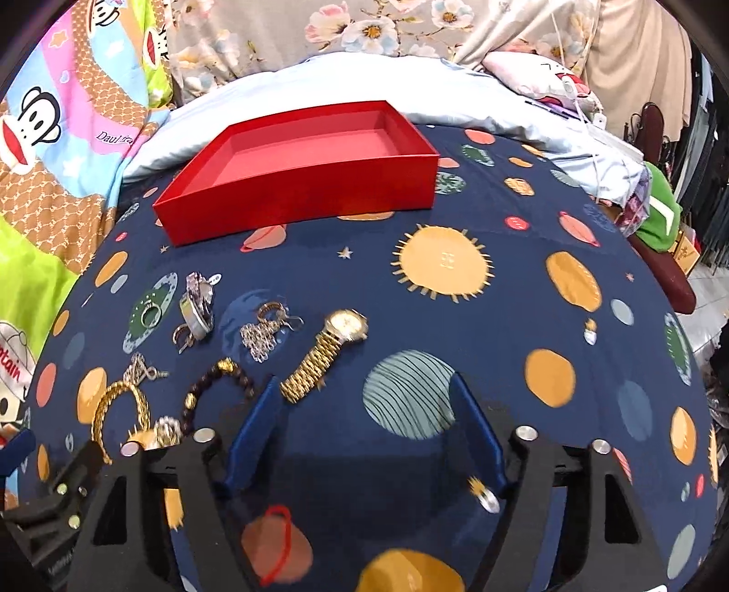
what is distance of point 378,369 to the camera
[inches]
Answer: 5.7 in
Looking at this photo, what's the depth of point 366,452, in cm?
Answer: 11.8 cm
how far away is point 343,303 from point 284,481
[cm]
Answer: 10.7 cm
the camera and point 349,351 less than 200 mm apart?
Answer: Yes
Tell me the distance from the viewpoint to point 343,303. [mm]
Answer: 171 mm
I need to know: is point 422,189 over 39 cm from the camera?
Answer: No
